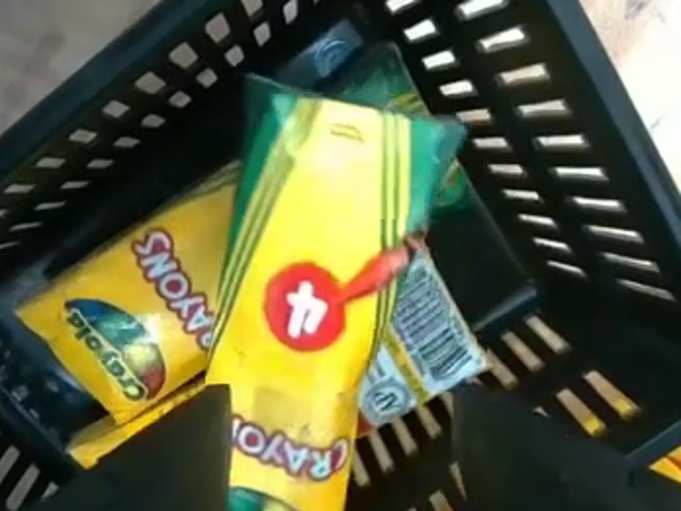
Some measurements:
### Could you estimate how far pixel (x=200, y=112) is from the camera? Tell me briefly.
The estimated depth of pixel (x=200, y=112) from the camera is 0.14m.

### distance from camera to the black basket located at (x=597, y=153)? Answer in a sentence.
In camera coordinates, the black basket located at (x=597, y=153) has a depth of 0.11m.

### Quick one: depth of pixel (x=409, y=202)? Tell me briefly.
Pixel (x=409, y=202) is at a depth of 0.10m.

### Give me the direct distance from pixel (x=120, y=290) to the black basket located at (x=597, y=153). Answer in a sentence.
In the real scene, pixel (x=120, y=290) and the black basket located at (x=597, y=153) are separated by 0.09m, point to point.

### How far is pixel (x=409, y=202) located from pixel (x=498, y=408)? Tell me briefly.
Pixel (x=409, y=202) and pixel (x=498, y=408) sit about 0.03m from each other.

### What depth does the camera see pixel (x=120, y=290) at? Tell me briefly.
In this image, the depth of pixel (x=120, y=290) is roughly 0.13m.

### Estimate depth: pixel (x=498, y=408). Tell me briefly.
From the lens, pixel (x=498, y=408) is about 0.09m away.

